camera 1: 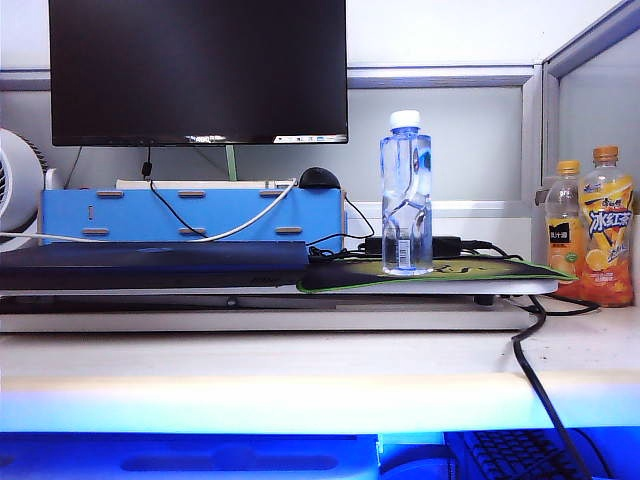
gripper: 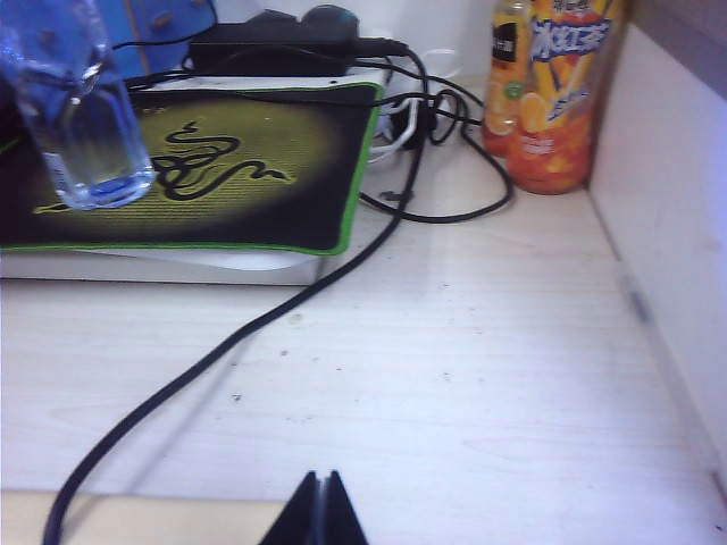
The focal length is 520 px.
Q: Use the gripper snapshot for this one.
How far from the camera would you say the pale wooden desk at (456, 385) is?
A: 27.6 centimeters.
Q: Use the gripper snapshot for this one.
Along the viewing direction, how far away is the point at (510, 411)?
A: 26.2 centimeters.
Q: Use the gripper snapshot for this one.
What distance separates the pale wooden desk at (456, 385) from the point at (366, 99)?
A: 26.0 centimeters.
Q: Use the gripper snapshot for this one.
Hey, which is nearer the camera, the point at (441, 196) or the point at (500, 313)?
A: The point at (500, 313).
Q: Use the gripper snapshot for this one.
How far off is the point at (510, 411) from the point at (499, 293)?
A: 9.2 centimeters.
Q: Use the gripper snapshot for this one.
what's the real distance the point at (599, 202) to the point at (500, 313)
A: 15.0 centimeters.
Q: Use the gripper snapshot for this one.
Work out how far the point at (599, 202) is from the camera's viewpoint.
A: 40.1 centimeters.
